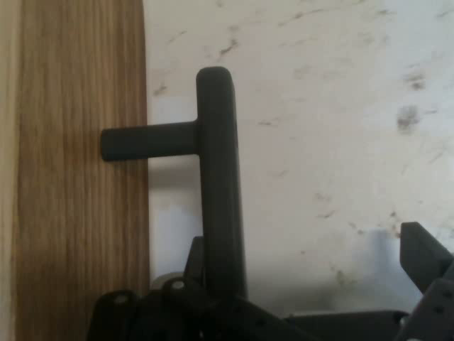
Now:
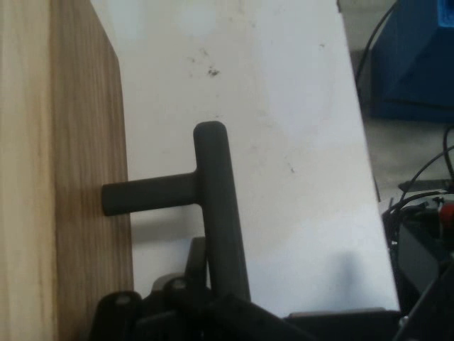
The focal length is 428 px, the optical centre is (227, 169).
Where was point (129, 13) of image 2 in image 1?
out of view
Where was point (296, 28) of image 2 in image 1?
out of view
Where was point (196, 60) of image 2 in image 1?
out of view
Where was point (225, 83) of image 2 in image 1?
out of view
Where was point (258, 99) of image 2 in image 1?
out of view
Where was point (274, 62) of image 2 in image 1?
out of view
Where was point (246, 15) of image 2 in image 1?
out of view
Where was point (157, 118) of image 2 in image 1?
out of view
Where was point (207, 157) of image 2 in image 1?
moved
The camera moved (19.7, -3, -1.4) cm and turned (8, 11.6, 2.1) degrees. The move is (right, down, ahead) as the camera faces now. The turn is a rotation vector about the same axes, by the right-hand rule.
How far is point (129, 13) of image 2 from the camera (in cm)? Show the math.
Match in image 1: out of view, so can't triangulate
Depth ~ 29.1 cm
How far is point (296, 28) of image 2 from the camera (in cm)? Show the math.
Match in image 1: out of view, so can't triangulate
Depth ~ 28.7 cm
